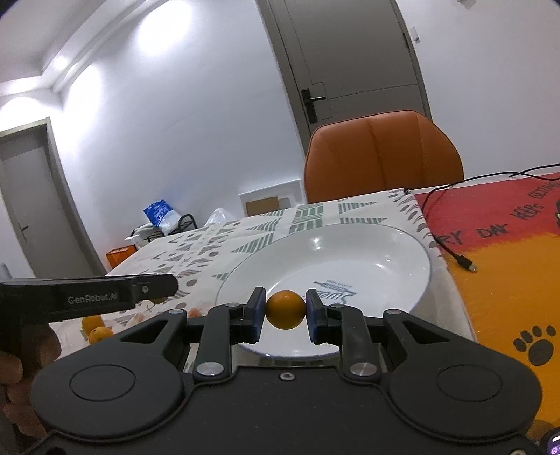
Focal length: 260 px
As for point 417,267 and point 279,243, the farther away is point 279,243.
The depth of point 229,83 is 1.57 meters.
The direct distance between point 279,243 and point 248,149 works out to 1.55 meters.
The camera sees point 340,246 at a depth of 0.31 meters.
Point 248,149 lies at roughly 1.75 meters from the camera.
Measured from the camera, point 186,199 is 2.00 meters away.
